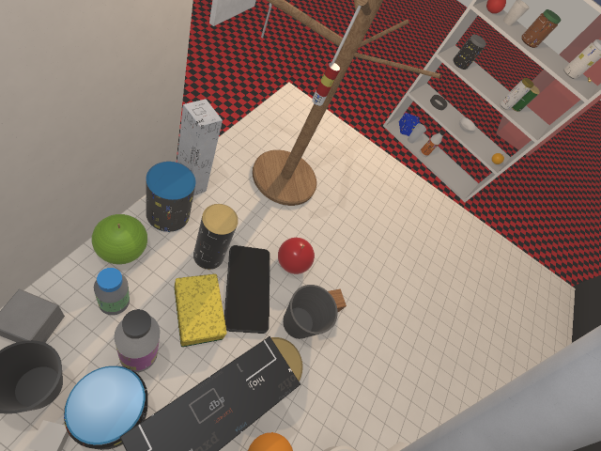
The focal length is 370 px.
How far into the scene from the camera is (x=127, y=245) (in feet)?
1.806

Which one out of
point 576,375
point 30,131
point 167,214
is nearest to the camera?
point 576,375

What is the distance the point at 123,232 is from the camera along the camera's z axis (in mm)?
550

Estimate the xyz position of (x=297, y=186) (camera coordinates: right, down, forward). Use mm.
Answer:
(-7, -83, 787)

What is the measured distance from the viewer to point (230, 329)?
595mm

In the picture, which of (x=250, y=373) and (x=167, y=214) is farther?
(x=167, y=214)

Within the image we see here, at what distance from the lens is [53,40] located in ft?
2.329

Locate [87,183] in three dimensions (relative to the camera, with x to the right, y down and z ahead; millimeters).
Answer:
(-627, -123, 1093)

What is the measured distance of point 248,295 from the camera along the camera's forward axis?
63.4 cm

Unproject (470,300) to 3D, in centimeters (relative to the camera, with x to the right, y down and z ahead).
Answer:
(37.2, 16.3, 81.0)

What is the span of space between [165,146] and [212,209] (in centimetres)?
92.5

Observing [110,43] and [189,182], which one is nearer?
[189,182]

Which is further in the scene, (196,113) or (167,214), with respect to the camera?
(167,214)

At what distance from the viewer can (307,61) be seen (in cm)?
240.3

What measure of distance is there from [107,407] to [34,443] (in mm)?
106

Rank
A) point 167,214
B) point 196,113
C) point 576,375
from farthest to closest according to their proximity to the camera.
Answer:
1. point 167,214
2. point 196,113
3. point 576,375

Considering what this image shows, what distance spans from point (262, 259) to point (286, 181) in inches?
7.58

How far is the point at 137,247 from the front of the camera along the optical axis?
0.564m

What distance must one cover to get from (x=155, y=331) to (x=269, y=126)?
1.853 feet

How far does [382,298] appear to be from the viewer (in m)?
0.734

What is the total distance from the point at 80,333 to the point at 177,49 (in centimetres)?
84.3

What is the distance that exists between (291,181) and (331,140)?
20.0 centimetres

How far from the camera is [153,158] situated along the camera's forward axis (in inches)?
52.58
